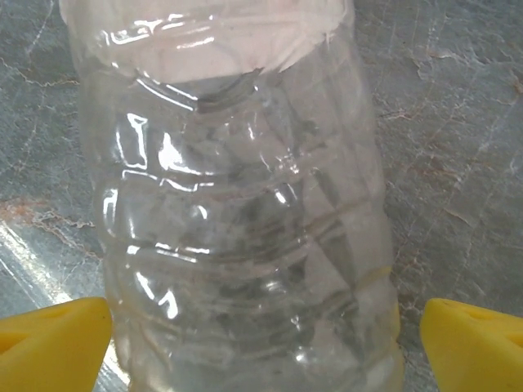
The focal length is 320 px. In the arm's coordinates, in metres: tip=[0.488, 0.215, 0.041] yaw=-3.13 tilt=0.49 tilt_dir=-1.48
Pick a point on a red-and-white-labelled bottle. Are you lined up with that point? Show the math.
Red-and-white-labelled bottle: at (237, 220)
Where the gripper would land: (266, 306)
Offset right in the picture ≈ -0.010 m
Offset up in the picture ≈ 0.027 m
Picture right, in the arm's axes = (cos(yaw), sin(yaw)) = (cos(-3.13), sin(-3.13)) = (-1.000, -0.012)
Picture up, in the arm's axes = (-sin(yaw), cos(yaw)) = (0.012, -1.000)
Move = offset right × picture right + offset up × picture up = -0.010 × (-1.000, -0.012) + 0.027 × (0.012, -1.000) = (0.010, -0.027) m
New position = tip + move = (0.488, 0.215) + (0.010, -0.027) = (0.498, 0.188) m
Distance to move = √(0.010² + (-0.027)²) = 0.029 m
Lined up (within 0.02 m)? 0.029 ≥ 0.02, so no
